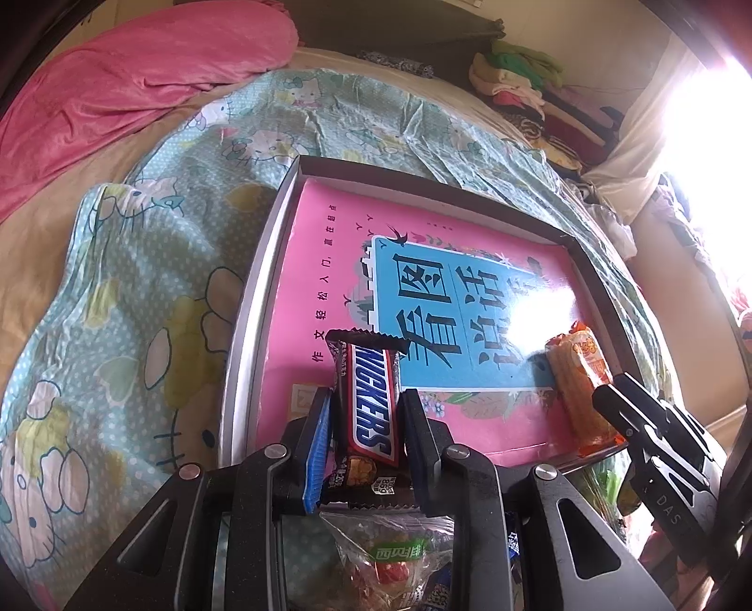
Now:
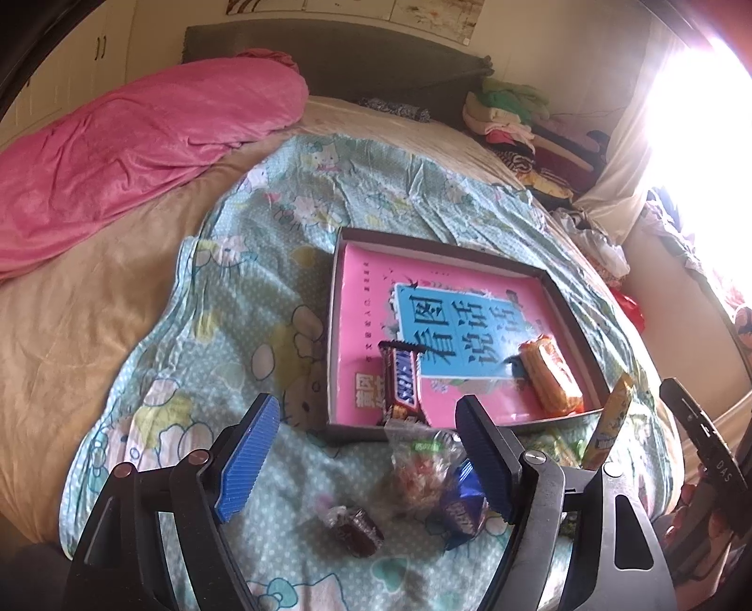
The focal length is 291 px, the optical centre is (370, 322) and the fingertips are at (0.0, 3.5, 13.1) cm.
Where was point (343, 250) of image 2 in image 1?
[301, 187]
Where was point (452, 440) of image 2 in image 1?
[442, 540]
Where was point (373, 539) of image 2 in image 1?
out of view
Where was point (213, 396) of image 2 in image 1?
[88, 413]
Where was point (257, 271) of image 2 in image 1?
[166, 219]
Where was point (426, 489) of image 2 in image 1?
[391, 609]
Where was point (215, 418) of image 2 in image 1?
[86, 448]
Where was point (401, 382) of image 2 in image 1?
[364, 409]
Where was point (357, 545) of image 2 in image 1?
out of view
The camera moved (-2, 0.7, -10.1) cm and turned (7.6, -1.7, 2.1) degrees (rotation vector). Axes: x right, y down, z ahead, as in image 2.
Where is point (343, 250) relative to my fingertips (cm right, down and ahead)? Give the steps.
In image 1: (301, 187)
Lens distortion: too large to triangulate
Estimated depth: about 31.6 cm
Right of the camera: about -3.0 cm
Down from the camera: about -8.0 cm
Offset = (right, down, depth) - fingertips = (-3.0, -8.0, 31.6) - (0.0, 3.5, 13.1) = (-3.0, -11.5, 18.5) cm
If I closed now, would that point be between the fingertips? no
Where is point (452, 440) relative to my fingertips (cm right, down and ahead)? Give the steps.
In image 1: (442, 540)
Lens distortion: too large to triangulate
Estimated depth: about 17.0 cm
Right of the camera: about 5.2 cm
Down from the camera: about 7.6 cm
Offset = (right, down, depth) - fingertips = (5.2, 7.6, 17.0) - (0.0, 3.5, 13.1) = (5.2, 4.1, 3.9) cm
If I closed now, would that point be between the fingertips? no
